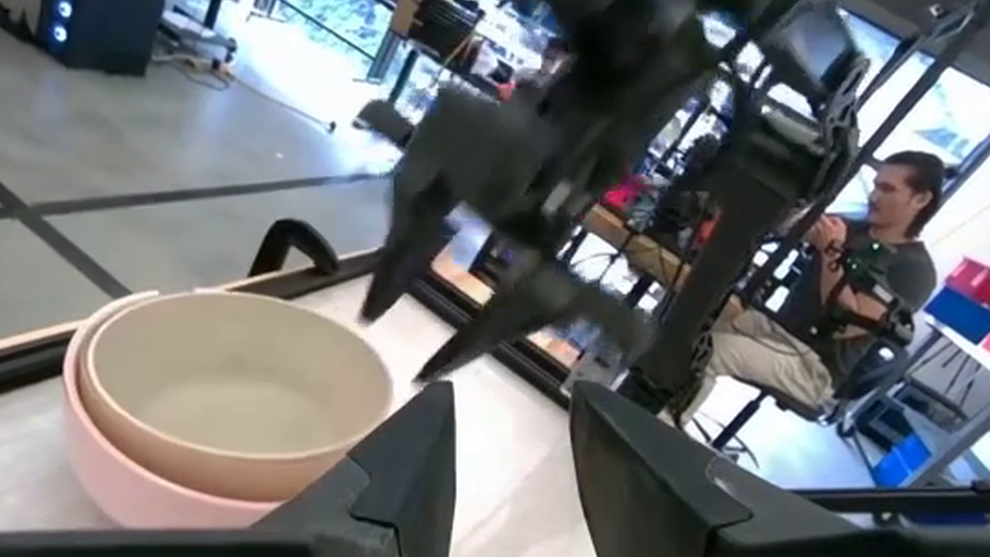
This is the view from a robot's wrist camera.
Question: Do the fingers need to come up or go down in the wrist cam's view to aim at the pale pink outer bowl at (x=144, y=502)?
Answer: down

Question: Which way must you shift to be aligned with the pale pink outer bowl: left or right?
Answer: left

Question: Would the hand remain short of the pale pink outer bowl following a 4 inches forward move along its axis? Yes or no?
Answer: yes

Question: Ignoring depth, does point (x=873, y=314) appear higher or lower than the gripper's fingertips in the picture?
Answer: higher

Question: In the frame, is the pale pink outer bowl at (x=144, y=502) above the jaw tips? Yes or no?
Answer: no

